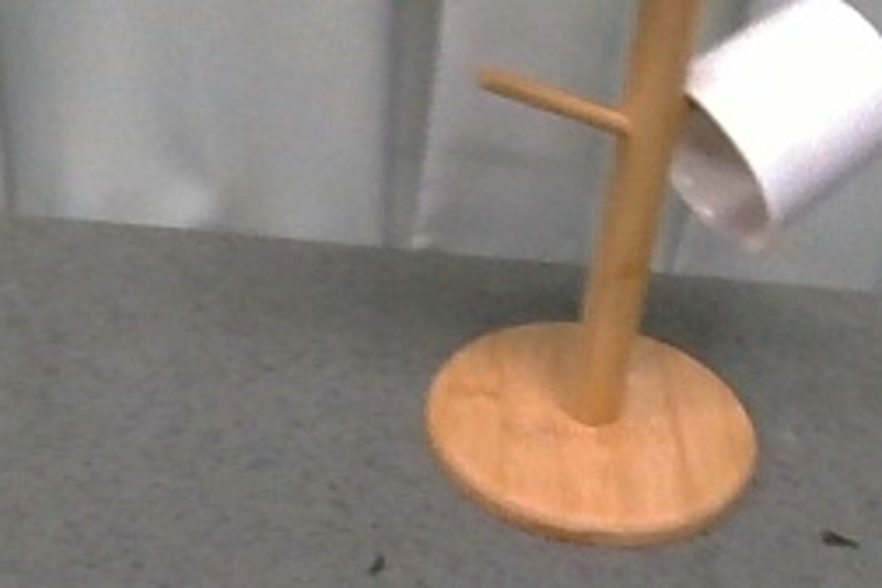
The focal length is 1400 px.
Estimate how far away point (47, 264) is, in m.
0.640
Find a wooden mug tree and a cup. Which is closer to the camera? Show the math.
Wooden mug tree: pixel (586, 432), depth ~ 54.4 cm
Cup: pixel (803, 92), depth ~ 46.8 cm
Compare the depths: 46.8 < 54.4
Closer: cup
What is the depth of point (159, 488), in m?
0.520
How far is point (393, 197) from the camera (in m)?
0.663
